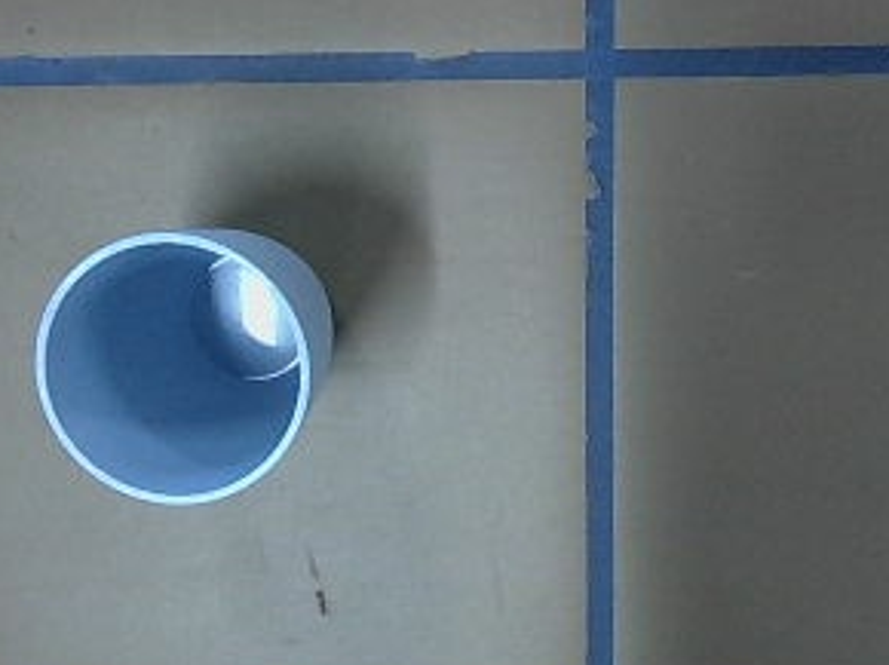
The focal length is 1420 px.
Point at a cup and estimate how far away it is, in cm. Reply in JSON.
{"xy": [185, 341], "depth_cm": 49.9}
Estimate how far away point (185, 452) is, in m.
0.447
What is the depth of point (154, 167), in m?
0.499
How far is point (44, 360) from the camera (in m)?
0.412
